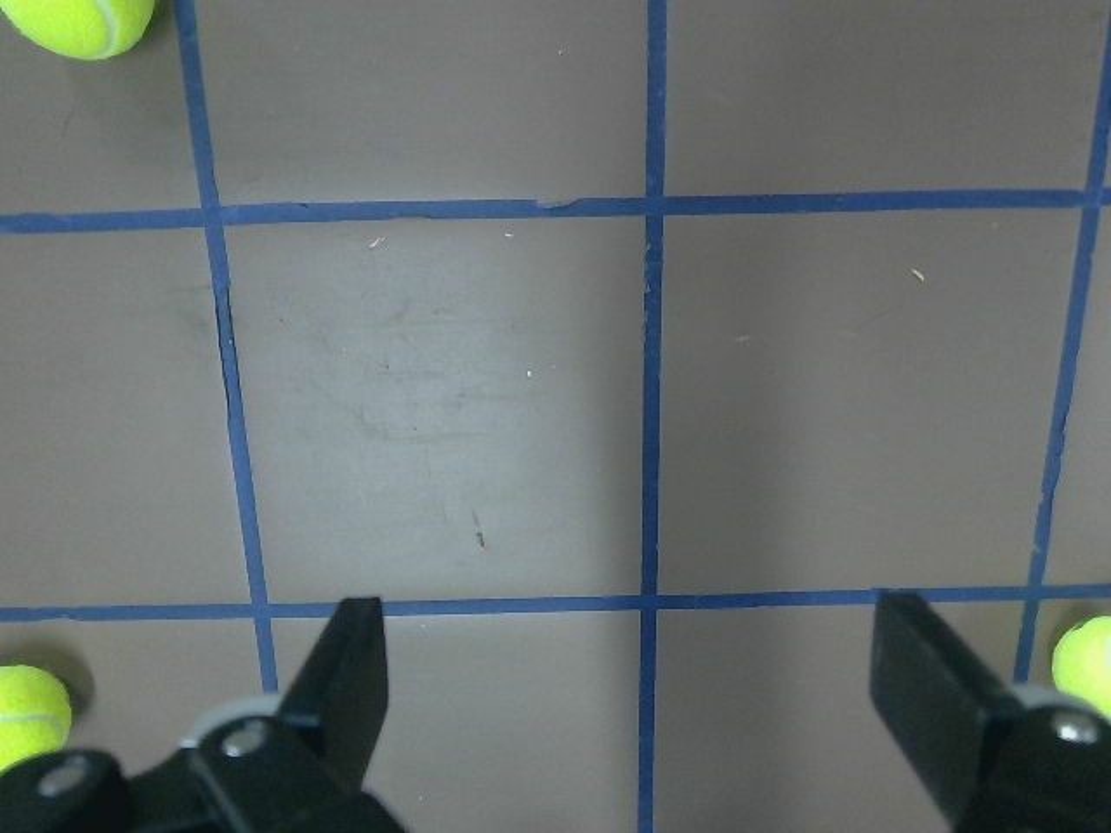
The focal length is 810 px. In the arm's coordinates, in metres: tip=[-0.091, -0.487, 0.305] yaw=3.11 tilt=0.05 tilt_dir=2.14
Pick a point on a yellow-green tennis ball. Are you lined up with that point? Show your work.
Yellow-green tennis ball: pixel (91, 30)
Where the gripper would land: (587, 348)
Gap right in the picture ≈ -0.227 m
Gap up in the picture ≈ 0.162 m
Picture right, in the arm's axes = (cos(yaw), sin(yaw)) = (cos(3.11), sin(3.11)) = (-1.000, 0.032)
Picture up, in the arm's axes = (-sin(yaw), cos(yaw)) = (-0.032, -1.000)
Move = gap right × picture right + gap up × picture up = -0.227 × (-1.000, 0.032) + 0.162 × (-0.032, -1.000) = (0.222, -0.169) m
Goal = tip + move = (-0.091, -0.487) + (0.222, -0.169) = (0.131, -0.656) m
Length of the move = √(0.222² + (-0.169)²) = 0.279 m
Lined up (within 0.02 m)? 0.279 ≥ 0.02, so no
